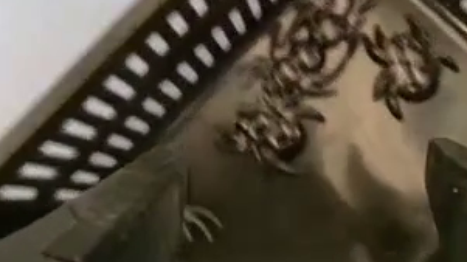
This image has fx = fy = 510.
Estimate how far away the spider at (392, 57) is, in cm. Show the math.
Real size ≈ 2.7 cm
Edge pixels: (370, 35), (431, 97)
Apparent size = sqrt((431 - 370)^2 + (97 - 35)^2) = 87 px
Depth = focal length * real size / apparent size = 510 * 2.7 / 87 = 15.8 cm
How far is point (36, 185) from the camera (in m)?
0.12
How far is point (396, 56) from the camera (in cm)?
15.7
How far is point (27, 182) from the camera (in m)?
0.12
